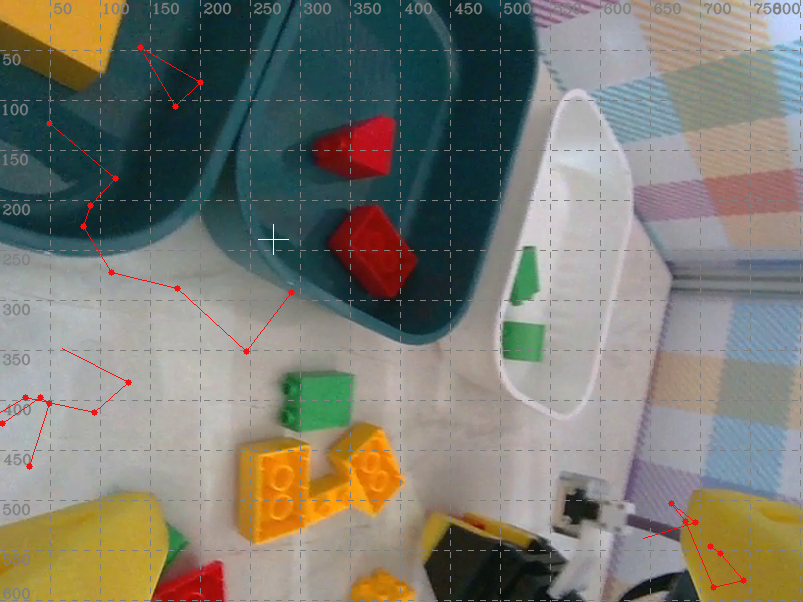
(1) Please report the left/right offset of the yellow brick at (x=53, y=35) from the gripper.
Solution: 12.6 cm to the left
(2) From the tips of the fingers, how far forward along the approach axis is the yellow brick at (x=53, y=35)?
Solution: 13.6 cm
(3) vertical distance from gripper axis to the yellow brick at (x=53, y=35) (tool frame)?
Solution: 8.3 cm up
